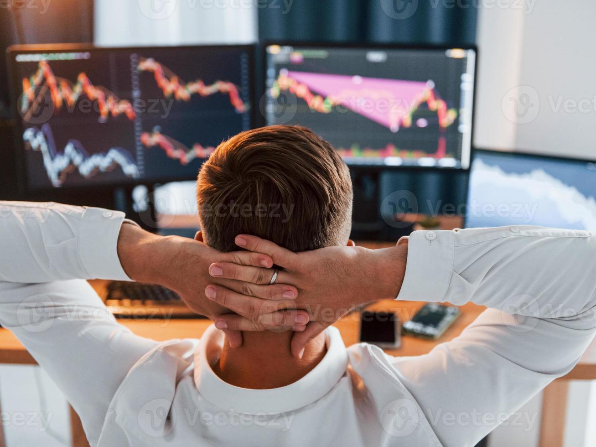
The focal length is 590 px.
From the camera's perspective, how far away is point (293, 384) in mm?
850

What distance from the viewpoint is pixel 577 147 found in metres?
2.00

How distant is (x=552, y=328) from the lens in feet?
2.84

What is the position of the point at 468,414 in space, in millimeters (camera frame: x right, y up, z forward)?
(247, -277, 845)

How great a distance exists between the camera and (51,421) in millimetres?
2060

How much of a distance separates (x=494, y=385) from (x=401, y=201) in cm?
172

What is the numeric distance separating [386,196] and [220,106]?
1021 mm

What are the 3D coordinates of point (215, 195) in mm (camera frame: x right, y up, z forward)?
(-115, 38, 813)

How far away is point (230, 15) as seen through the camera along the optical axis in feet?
8.18

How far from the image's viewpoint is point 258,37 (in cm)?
239

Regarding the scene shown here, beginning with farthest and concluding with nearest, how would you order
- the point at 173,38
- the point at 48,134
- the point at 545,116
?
the point at 173,38, the point at 545,116, the point at 48,134

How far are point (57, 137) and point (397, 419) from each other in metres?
1.24

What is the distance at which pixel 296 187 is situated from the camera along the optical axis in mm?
789

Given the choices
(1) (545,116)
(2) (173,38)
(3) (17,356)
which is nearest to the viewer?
(3) (17,356)

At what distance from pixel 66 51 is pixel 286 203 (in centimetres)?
108

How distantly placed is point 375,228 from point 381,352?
97 centimetres

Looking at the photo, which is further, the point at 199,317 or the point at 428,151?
the point at 428,151

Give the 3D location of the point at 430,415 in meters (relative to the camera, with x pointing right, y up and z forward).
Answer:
(0.19, -0.28, 0.85)

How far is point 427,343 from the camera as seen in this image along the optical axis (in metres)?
1.28

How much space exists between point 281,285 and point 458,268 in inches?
10.0

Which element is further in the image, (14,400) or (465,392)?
(14,400)

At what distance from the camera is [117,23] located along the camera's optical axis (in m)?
2.54

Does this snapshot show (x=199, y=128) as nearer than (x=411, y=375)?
No
